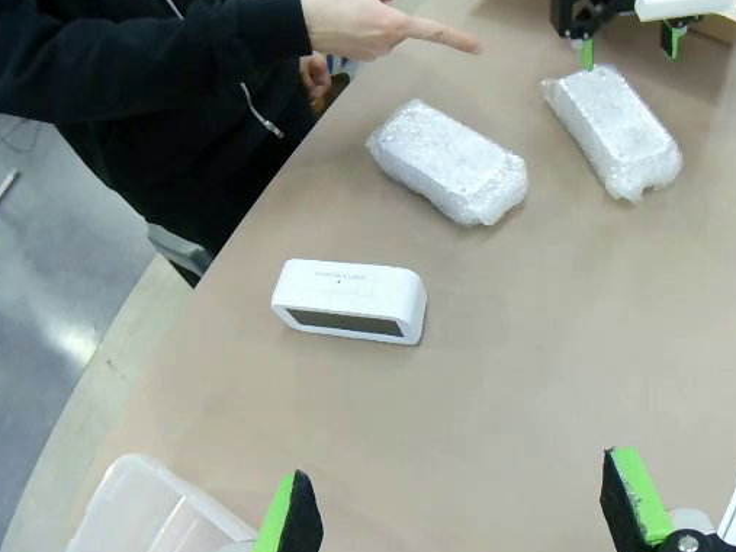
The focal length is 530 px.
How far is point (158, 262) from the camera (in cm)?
172.2
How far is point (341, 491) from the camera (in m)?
0.461
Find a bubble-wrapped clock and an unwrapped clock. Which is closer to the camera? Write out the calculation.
Bubble-wrapped clock: pixel (446, 160), depth: about 50.9 cm
Unwrapped clock: pixel (347, 298), depth: about 45.0 cm
Comparison: 45.0 < 50.9
Answer: unwrapped clock
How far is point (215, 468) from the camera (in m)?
0.488
